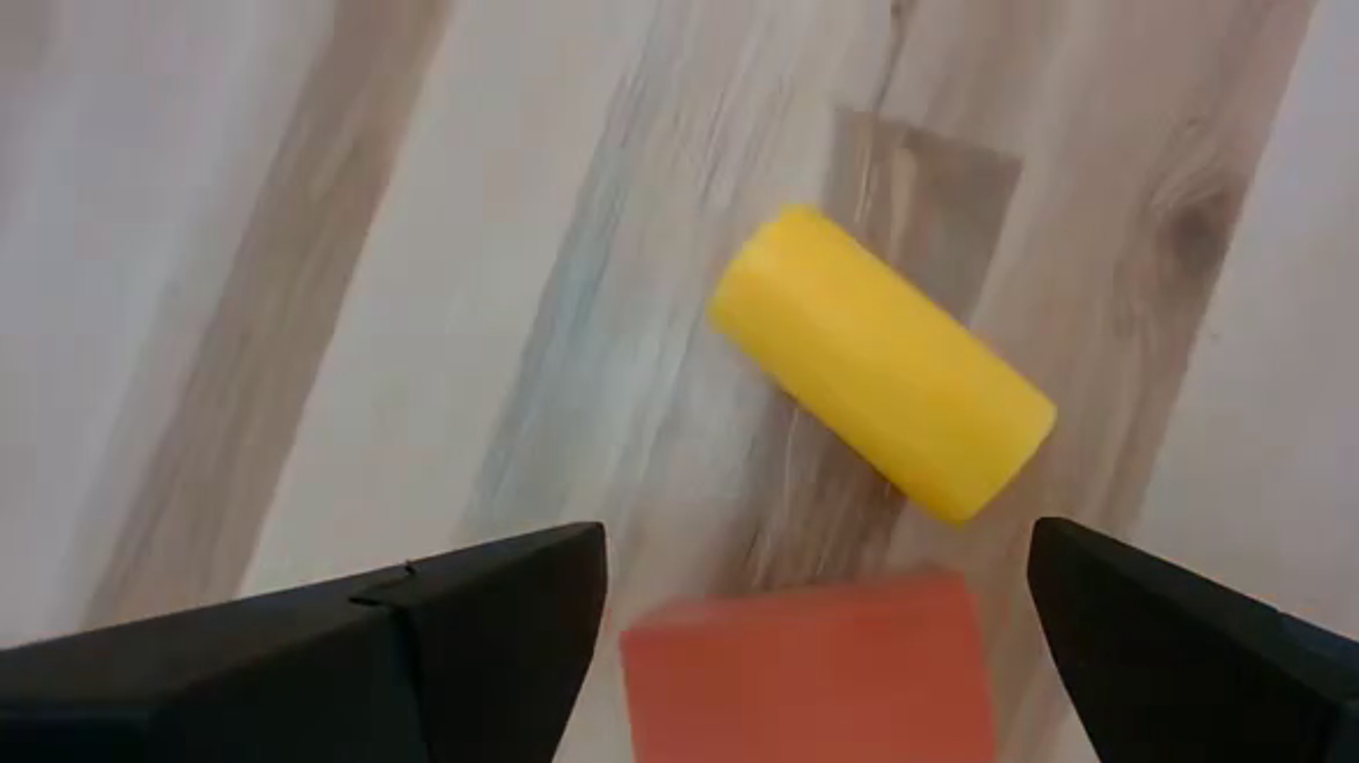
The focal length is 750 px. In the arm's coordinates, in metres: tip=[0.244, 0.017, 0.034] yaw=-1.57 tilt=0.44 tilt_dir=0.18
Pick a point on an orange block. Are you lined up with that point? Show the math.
Orange block: at (817, 685)
Spot straight below the gripper: (818, 533)
Gap right in the image ≈ -0.001 m
Gap up in the image ≈ -0.025 m
Image right, in the arm's axes = (cos(yaw), sin(yaw)) = (cos(-1.57), sin(-1.57)) = (0.001, -1.000)
Image up, in the arm's axes = (-sin(yaw), cos(yaw)) = (1.000, 0.001)
Move = gap right * image right + gap up * image up = -0.001 * (0.001, -1.000) + (-0.025) * (1.000, 0.001) = (-0.025, 0.001) m
Target = tip + move = (0.244, 0.017) + (-0.025, 0.001) = (0.219, 0.018) m
Distance to move = sqrt((-0.025)^2 + 0.001^2) = 0.025 m
Lined up (within 0.02 m)? 0.025 >= 0.02, so no
